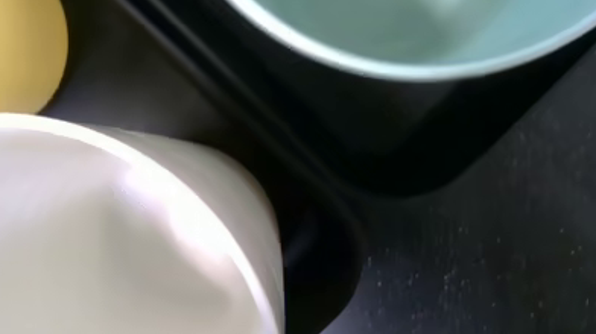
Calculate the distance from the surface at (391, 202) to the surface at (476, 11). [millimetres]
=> Around 62 millimetres.
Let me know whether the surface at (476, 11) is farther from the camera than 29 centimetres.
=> No.
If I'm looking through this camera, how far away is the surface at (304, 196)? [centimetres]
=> Around 16.3 centimetres.
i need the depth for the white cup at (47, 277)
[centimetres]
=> Around 14.2 centimetres.
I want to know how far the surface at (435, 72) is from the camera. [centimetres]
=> Around 8.3 centimetres.
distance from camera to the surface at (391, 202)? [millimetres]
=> Around 162 millimetres.
